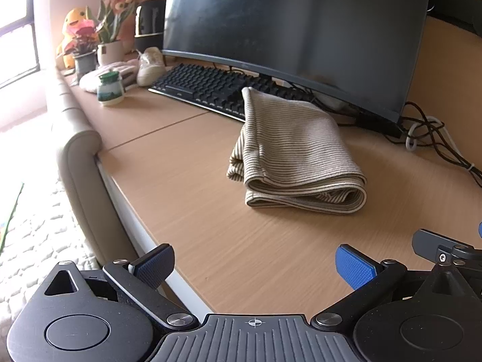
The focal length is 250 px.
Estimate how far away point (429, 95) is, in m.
0.424
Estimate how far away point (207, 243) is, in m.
0.274
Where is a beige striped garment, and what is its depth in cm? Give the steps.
Location: (294, 158)
Endpoints: (235, 144), (359, 167)
Size in the image = √((359 - 235)² + (167 - 144)²) = 126 px
Real size ≈ 16.1 cm
Distance from the camera = focal length · real size / size in the image = 250 · 16.1 / 126 = 31.9 cm
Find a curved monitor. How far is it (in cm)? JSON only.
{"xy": [287, 22], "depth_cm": 40.7}
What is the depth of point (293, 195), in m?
0.299
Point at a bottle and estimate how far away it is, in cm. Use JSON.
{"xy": [109, 88], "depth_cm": 54.3}
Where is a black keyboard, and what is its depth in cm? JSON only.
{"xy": [206, 87], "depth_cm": 55.2}
